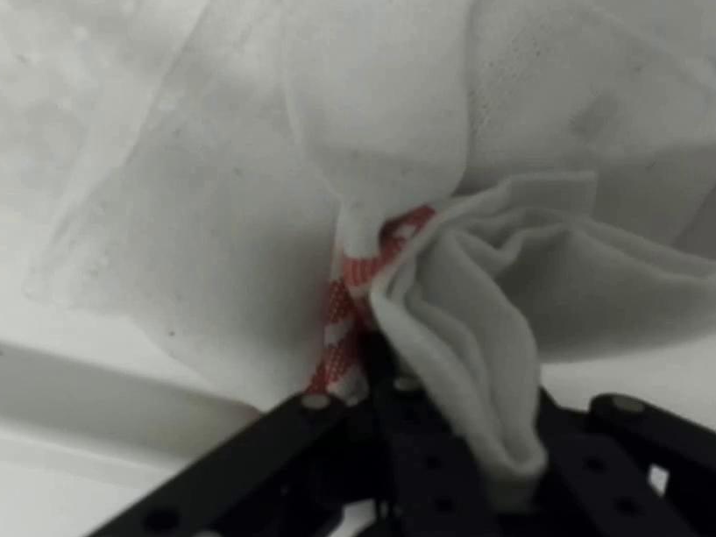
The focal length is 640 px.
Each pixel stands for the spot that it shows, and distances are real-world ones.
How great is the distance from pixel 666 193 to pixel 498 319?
6.9 centimetres

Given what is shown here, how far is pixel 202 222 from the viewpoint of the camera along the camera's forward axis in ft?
0.536

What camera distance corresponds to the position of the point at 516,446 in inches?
4.51

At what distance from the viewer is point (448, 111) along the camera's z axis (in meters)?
0.157

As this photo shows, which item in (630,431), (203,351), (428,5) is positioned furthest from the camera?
(203,351)

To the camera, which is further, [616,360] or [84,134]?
[616,360]

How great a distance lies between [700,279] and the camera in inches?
7.15

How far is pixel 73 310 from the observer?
17.2 cm

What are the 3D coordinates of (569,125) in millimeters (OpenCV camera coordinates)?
(52, -35, 165)

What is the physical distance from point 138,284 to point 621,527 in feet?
0.414

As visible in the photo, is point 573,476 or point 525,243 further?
point 525,243

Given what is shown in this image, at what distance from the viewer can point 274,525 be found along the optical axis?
0.337ft

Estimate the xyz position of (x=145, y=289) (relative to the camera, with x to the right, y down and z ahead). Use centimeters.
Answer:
(-5.7, 0.6, 16.7)

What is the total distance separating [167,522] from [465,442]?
1.90 inches

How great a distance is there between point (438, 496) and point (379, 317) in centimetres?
6.0

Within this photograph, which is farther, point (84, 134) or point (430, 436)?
point (84, 134)

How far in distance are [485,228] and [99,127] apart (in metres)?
0.097

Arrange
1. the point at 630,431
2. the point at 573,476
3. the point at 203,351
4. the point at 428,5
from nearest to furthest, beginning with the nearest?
the point at 573,476 → the point at 630,431 → the point at 428,5 → the point at 203,351

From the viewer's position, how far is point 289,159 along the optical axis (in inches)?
6.31

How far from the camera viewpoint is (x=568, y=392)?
0.654 feet

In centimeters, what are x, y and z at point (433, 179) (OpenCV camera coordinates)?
(1.8, -2.2, 16.2)

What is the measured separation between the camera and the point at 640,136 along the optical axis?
0.169 meters

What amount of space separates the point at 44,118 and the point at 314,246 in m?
0.073
